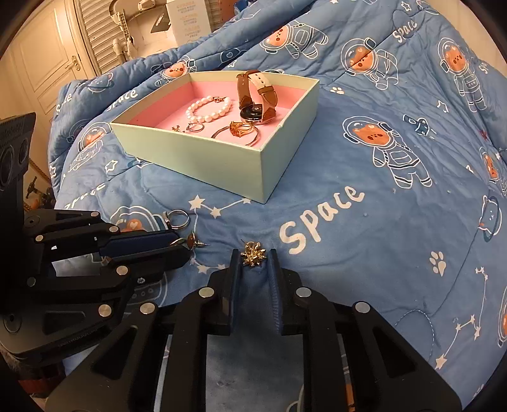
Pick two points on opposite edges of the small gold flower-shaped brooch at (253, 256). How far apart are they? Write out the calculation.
Actual span ≈ 1.6 cm
Edges: (253, 241), (253, 267)
Span in pixels = 267 − 241 = 26 px
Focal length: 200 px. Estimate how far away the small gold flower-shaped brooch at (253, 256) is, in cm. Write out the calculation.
Depth = focal length × actual span ÷ span in pixels = 200 × 1.6 ÷ 26 = 12.3 cm
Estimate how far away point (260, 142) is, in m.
0.188
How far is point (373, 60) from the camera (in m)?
0.205
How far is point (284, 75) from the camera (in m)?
0.189
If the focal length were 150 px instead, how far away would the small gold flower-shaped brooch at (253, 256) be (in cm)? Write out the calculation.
Depth = focal length × actual span ÷ span in pixels = 150 × 1.6 ÷ 26 = 9.2 cm
